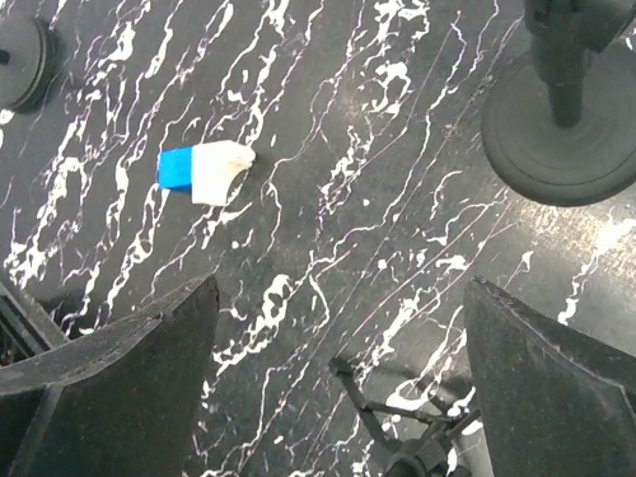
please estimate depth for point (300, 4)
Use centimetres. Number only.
42.0

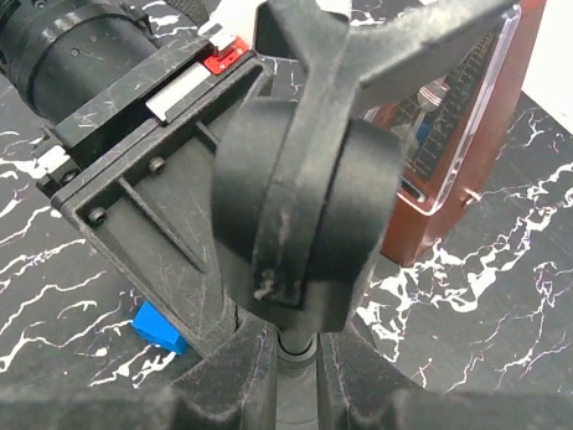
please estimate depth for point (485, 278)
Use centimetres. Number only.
37.6

